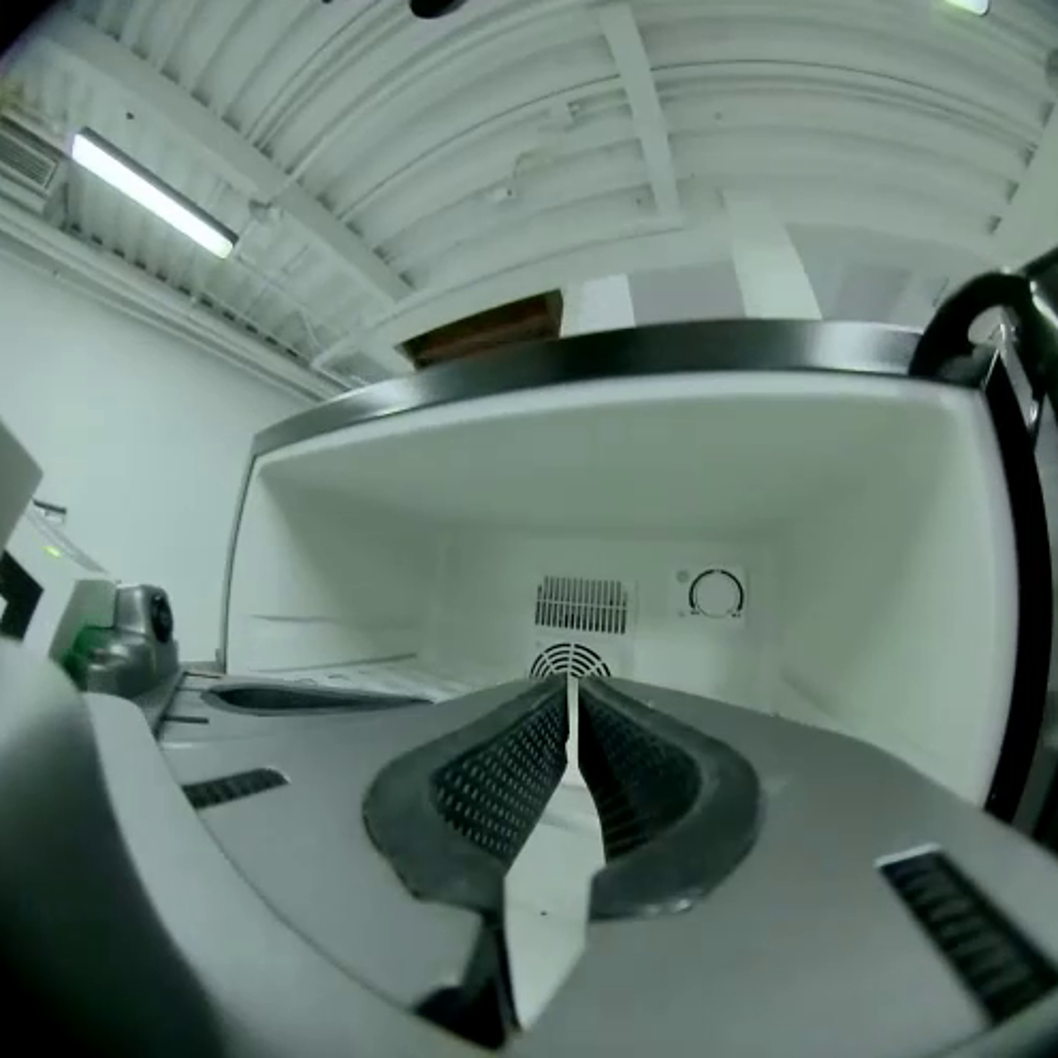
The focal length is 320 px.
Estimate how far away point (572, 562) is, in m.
0.35
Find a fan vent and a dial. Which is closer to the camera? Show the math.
Fan vent: at (570, 608), depth ≈ 34.4 cm
Dial: at (715, 596), depth ≈ 29.8 cm
Compare the depths: 29.8 < 34.4
Closer to the camera: dial
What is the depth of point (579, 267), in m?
1.62
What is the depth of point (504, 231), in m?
1.65
